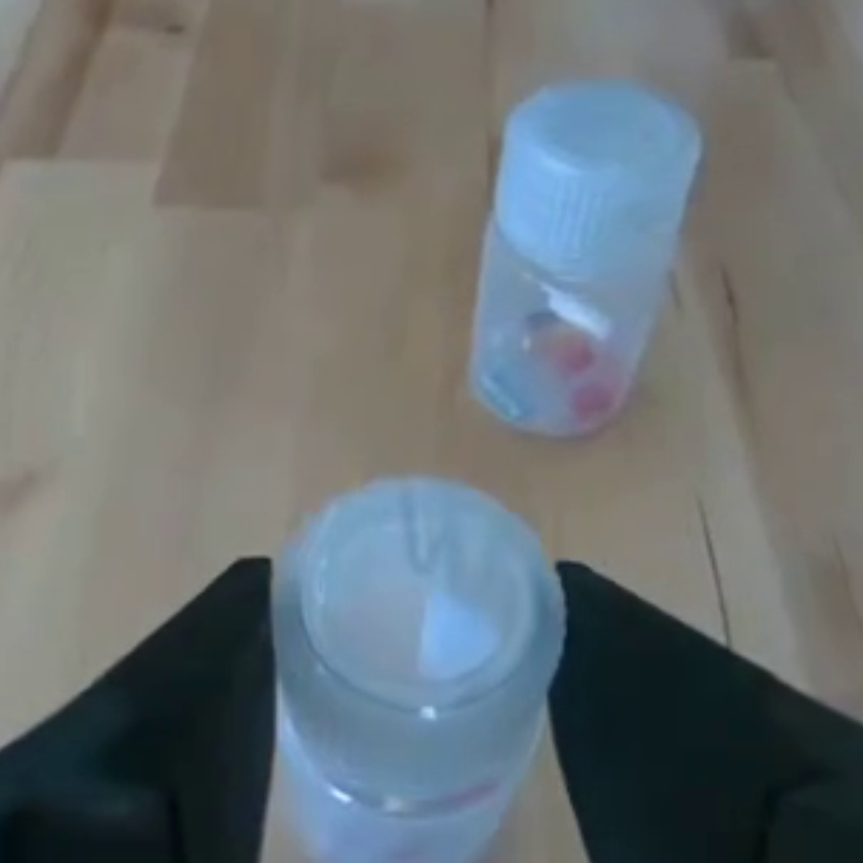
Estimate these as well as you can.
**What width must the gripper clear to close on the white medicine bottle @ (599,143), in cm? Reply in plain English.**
Roughly 3.7 cm.

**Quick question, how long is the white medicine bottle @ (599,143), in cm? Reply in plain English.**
I'd guess 7.6 cm.

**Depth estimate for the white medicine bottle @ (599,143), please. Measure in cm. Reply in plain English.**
The white medicine bottle @ (599,143) sits about 17.1 cm away.

